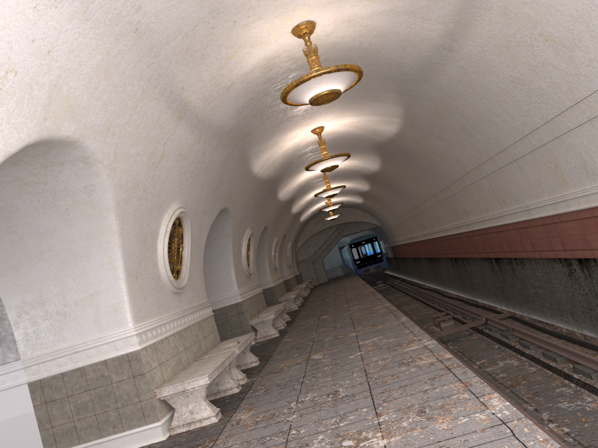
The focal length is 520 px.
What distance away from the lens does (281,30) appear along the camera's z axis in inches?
235

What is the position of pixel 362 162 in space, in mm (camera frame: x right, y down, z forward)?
(1914, -1844, 15501)

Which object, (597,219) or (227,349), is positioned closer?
(597,219)

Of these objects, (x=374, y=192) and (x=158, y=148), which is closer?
(x=158, y=148)

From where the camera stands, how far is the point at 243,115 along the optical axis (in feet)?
25.5

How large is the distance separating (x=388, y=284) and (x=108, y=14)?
90.6 ft

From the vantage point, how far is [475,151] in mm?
9508

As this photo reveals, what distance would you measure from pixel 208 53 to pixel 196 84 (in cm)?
45

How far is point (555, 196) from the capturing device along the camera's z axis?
748 centimetres

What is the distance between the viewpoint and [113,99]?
15.0ft

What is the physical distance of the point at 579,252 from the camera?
7.32 m

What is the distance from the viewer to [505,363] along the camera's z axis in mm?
8449

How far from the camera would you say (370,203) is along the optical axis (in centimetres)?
2507

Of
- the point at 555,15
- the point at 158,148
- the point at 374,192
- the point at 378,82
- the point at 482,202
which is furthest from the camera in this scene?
the point at 374,192

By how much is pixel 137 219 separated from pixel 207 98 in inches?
67.0

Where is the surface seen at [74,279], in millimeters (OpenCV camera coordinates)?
(-2408, 592, 5554)

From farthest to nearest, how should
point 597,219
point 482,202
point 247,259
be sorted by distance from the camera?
1. point 247,259
2. point 482,202
3. point 597,219

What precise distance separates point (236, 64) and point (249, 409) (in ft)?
13.0

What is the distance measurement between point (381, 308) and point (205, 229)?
4.23 meters

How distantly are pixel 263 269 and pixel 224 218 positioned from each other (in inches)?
273

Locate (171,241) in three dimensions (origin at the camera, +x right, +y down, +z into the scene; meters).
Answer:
(-1.76, 0.24, 7.13)

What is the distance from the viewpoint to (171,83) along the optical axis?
210 inches

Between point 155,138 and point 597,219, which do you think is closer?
point 155,138
